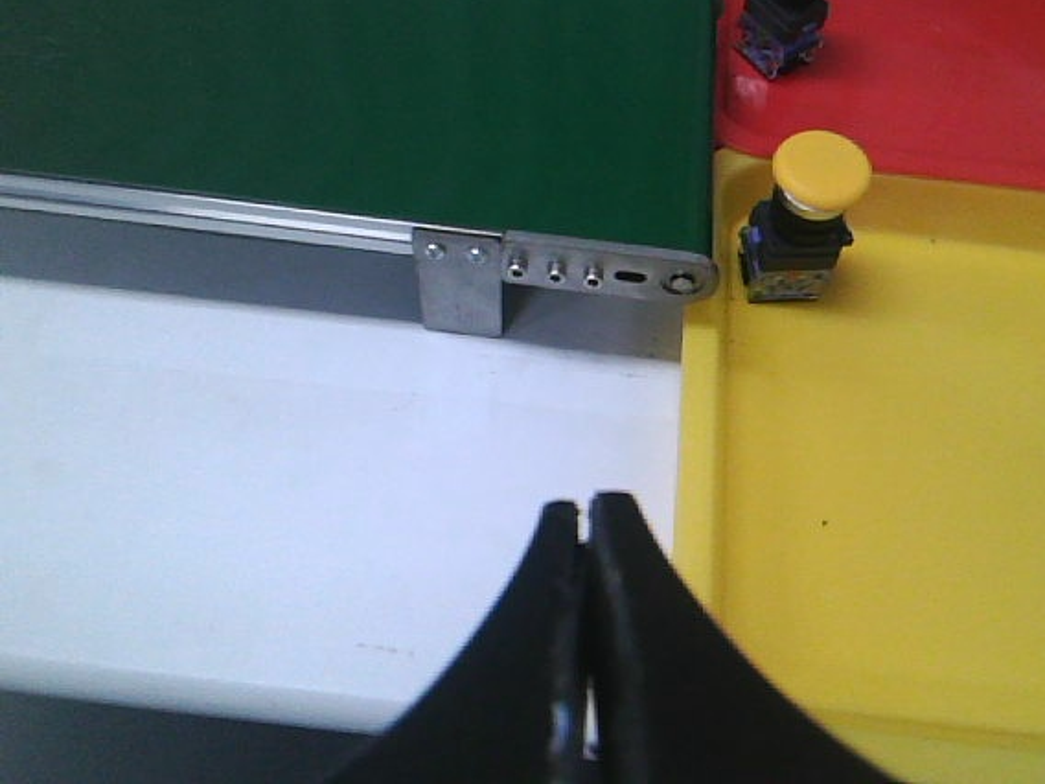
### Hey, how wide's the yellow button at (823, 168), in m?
About 0.037 m.

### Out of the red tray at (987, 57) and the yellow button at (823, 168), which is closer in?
The yellow button.

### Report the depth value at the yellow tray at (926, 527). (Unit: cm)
About 35.2 cm.

